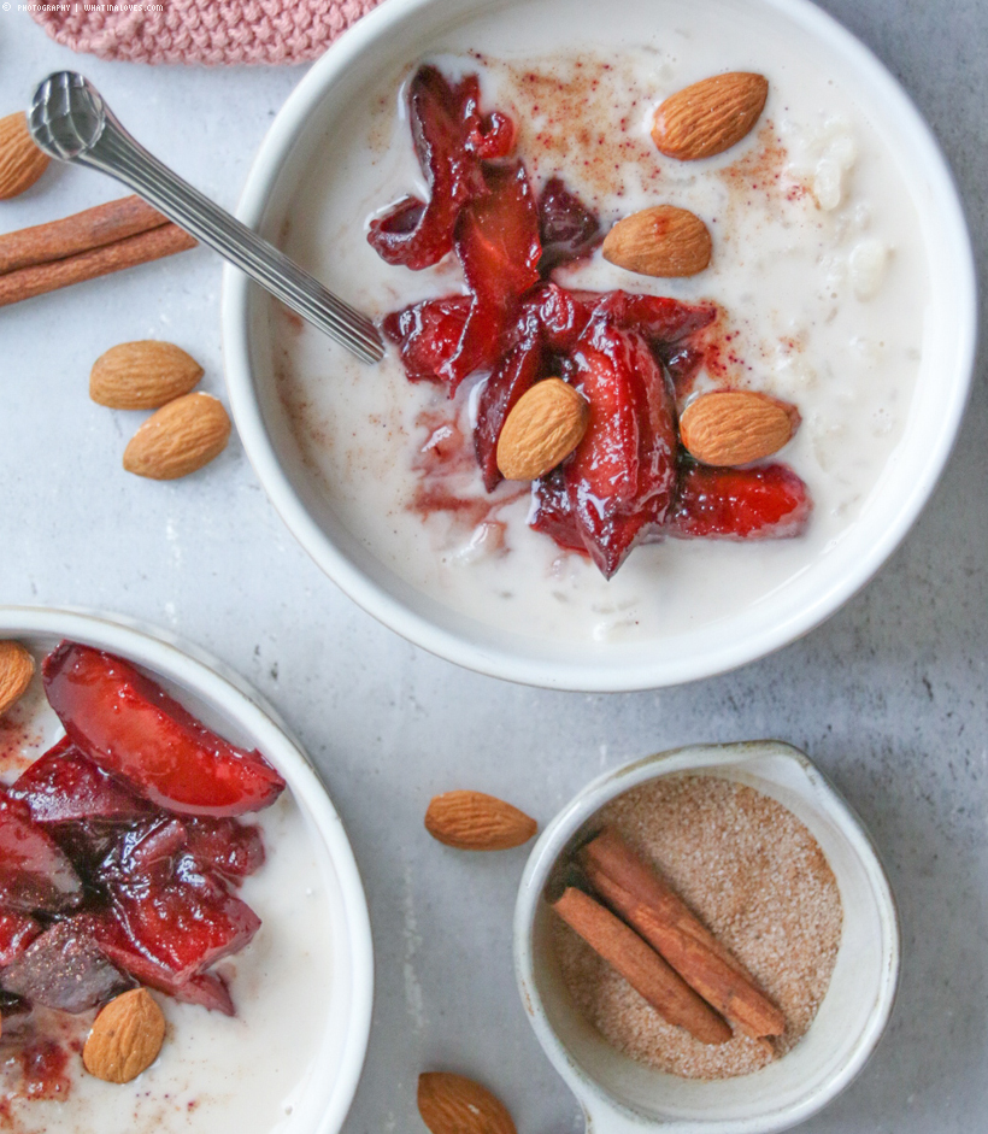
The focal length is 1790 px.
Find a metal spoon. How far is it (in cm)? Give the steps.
Location: (182, 204)
Endpoints: (35, 90), (382, 353)
Apparent size = sqrt((382 - 35)^2 + (353 - 90)^2) = 435 px
True size: about 7.7 cm
Depth = focal length * true size / apparent size = 1790 * 7.7 / 435 = 31.7 cm
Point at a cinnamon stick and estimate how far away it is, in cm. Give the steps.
Location: (677, 934)
Endpoints: (588, 842), (774, 1033)
Apparent size = sqrt((774 - 588)^2 + (1033 - 842)^2) = 267 px
True size: about 6.0 cm
Depth = focal length * true size / apparent size = 1790 * 6.0 / 267 = 40.2 cm
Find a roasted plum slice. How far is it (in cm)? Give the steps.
Location: (615, 450)
Endpoints: (600, 570), (629, 332)
Apparent size = sqrt((629 - 600)^2 + (570 - 332)^2) = 240 px
True size: about 4.6 cm
Depth = focal length * true size / apparent size = 1790 * 4.6 / 240 = 34.3 cm
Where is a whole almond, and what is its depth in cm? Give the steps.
Location: (736, 427)
Endpoints: (680, 432), (799, 421)
Apparent size = sqrt((799 - 680)^2 + (432 - 421)^2) = 120 px
True size: about 2.3 cm
Depth = focal length * true size / apparent size = 1790 * 2.3 / 120 = 34.3 cm
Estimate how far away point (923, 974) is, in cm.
42.0
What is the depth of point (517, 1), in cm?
34.8
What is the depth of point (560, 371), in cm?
35.3
